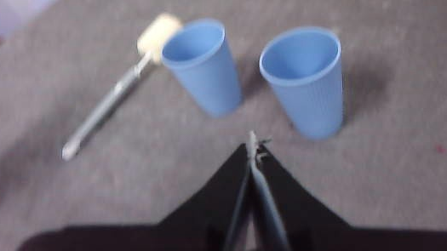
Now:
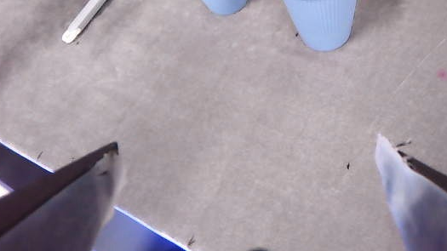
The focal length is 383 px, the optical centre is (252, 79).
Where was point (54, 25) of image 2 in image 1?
[55, 141]
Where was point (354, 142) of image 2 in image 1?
hidden
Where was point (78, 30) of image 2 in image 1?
[77, 142]
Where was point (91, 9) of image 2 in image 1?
[91, 122]
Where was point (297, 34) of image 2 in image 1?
[292, 125]
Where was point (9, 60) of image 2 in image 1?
[6, 180]
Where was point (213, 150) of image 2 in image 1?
out of view
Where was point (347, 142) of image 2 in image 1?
hidden
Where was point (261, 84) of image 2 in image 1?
hidden
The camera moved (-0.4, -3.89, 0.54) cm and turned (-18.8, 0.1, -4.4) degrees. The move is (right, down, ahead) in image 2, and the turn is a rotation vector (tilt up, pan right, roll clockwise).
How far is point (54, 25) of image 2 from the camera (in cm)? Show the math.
Same point in image 1: (55, 141)
Lens distortion: small
With the camera's turn undone = (55, 141) rotated by (18.8, -0.1, 4.4) degrees = (53, -1)
Disparity in y = -1 - 25 = -26 px
Pixels from centre = -1 - 79 = -80 px
Depth = (focal length * move down - pixels from centre * move ahead) / disparity = (383 * (-3.89) - (-80) * 0.54) / (-26) = (-1489.87 - (-43.2)) / (-26) = -1446.67 / (-26) = 55.6 cm
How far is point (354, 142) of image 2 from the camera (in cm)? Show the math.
Same point in image 1: hidden, so can't triangulate
Depth by eye ≈ 36.8 cm
